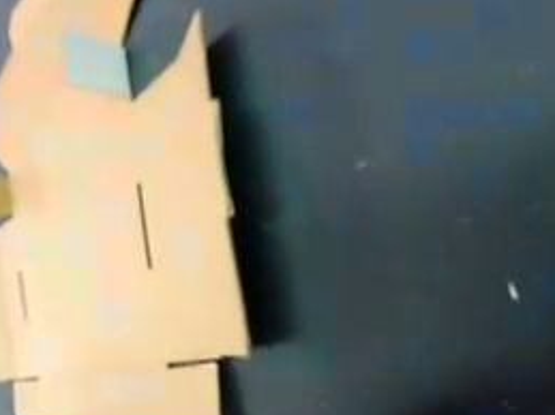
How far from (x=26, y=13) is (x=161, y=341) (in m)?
0.360

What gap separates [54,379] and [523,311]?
314 mm

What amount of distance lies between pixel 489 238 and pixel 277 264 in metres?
0.079

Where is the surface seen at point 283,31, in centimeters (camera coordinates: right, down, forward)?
(0.2, -7.2, 17.2)

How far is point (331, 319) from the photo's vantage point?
0.502ft

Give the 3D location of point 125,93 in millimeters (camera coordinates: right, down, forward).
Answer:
(-82, -65, 231)

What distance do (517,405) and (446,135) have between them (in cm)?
8.6

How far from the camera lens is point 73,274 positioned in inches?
10.49

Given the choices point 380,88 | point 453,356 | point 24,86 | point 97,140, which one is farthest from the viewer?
point 24,86

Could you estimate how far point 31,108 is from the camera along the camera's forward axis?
0.326 metres

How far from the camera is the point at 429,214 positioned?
0.439ft

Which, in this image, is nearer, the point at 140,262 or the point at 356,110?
the point at 356,110

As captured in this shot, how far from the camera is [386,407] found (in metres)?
0.137

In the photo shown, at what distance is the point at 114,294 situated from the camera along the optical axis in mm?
234

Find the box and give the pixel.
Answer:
(108, 238)

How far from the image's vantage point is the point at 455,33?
13.1 cm

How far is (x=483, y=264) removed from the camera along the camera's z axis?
0.402 ft

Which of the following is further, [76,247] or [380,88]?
[76,247]
